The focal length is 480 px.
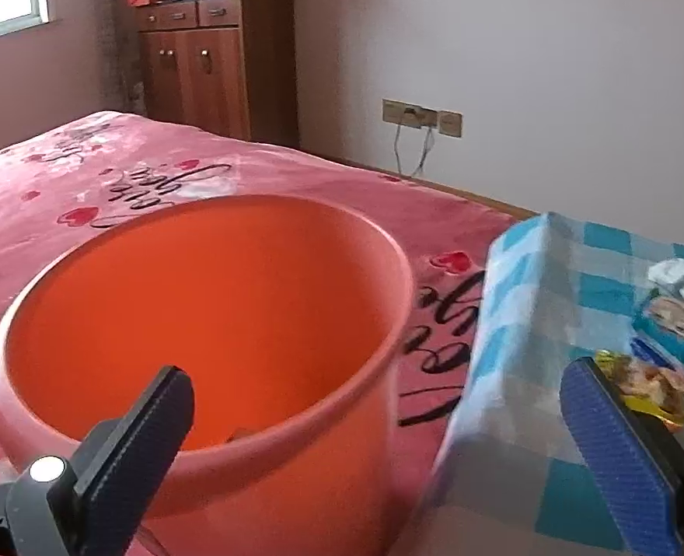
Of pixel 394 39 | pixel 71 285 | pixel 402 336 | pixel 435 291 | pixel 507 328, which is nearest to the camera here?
pixel 402 336

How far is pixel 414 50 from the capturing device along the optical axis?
158.8cm

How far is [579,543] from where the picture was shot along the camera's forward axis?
0.689 feet

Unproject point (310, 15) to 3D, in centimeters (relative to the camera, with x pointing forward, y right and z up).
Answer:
(178.9, -14.8, 109.9)

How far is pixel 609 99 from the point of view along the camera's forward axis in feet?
4.074

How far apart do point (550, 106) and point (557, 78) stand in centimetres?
10.1

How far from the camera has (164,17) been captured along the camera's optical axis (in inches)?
75.59

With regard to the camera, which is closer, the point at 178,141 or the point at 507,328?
the point at 507,328

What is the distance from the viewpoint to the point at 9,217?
2.692ft

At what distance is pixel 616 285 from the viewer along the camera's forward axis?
396mm

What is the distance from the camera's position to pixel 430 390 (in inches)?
18.17

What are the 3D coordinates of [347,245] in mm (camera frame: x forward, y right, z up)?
(276, 3, 19)

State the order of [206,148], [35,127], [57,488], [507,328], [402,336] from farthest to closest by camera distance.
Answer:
[35,127]
[206,148]
[507,328]
[402,336]
[57,488]

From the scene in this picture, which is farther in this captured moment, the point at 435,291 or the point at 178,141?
the point at 178,141

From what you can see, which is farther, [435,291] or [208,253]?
[435,291]

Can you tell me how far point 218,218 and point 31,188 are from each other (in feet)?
3.032

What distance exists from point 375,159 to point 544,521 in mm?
1844

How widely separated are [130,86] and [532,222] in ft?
8.316

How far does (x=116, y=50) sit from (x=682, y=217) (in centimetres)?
277.1

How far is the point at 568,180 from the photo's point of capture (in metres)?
1.469

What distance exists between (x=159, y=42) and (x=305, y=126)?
877mm

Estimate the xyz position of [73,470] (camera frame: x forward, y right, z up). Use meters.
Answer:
(0.073, -0.049, -0.036)

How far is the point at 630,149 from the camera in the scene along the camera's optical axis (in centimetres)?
127.4
